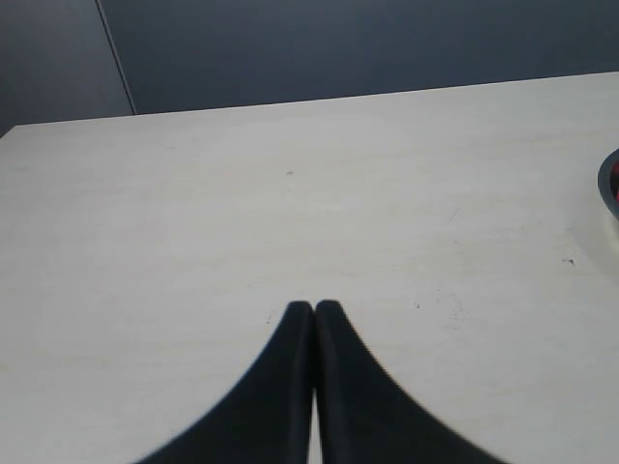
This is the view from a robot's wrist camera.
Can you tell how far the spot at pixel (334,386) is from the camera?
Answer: 3.1 in
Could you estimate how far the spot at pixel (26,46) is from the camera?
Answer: 33.4 in
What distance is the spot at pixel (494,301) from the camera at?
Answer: 13.9 in
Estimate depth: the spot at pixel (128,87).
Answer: 37.3 in
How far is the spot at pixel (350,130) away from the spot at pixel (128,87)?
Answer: 21.6 in
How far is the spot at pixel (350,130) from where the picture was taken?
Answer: 24.0 in
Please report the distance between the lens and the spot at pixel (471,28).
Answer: 35.4 in
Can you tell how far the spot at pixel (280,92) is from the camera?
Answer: 38.2 in
